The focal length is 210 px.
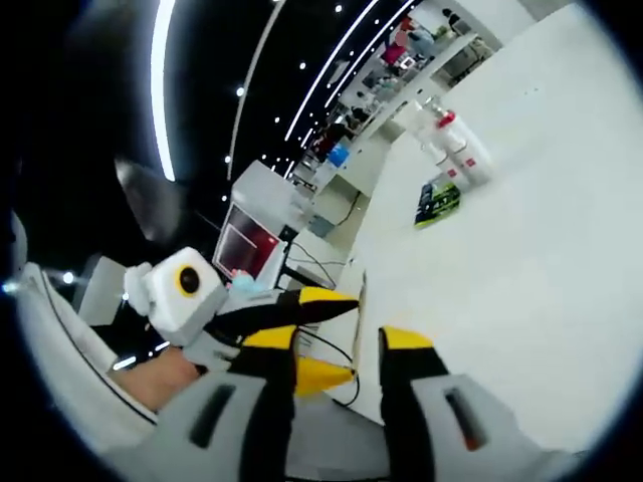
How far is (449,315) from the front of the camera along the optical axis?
23.1 centimetres

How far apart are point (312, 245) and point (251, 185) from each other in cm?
320.7

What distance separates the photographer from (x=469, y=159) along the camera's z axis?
27.7cm

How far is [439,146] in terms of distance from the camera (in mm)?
301

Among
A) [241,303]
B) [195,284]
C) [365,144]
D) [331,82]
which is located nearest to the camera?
[195,284]

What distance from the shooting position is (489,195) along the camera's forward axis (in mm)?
272

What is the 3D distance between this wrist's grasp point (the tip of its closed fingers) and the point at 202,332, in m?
0.122

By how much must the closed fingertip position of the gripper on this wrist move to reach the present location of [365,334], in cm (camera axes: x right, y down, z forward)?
(4.2, 13.1, 23.1)

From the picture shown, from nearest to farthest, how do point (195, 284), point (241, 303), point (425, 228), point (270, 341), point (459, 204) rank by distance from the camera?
point (270, 341) → point (195, 284) → point (241, 303) → point (459, 204) → point (425, 228)

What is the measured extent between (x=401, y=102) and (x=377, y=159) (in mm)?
894

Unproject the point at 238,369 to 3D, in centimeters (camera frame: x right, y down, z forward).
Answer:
(-3.9, 5.4, 6.5)

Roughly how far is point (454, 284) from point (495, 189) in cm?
17.2

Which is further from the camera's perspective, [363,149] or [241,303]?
[363,149]

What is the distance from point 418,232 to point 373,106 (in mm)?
5411

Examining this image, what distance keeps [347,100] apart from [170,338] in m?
6.007

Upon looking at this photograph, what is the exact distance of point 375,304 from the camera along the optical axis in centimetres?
39.4

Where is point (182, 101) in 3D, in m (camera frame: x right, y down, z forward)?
(-1.918, -1.657, 1.682)

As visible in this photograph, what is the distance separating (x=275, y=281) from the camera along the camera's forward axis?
540 millimetres

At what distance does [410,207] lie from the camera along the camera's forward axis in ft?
1.646

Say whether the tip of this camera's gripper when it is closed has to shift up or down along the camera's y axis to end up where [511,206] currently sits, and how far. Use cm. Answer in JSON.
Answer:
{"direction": "up", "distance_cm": 9.6}

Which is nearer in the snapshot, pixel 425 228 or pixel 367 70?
pixel 425 228

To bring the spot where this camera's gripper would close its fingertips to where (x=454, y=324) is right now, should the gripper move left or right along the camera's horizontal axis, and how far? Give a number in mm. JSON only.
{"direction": "right", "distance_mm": 136}

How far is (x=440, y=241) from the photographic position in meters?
0.333

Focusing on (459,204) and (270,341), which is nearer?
(270,341)

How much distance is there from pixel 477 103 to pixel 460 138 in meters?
0.373

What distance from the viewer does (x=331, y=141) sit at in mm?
4464

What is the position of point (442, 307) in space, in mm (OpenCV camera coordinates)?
(145, 100, 250)
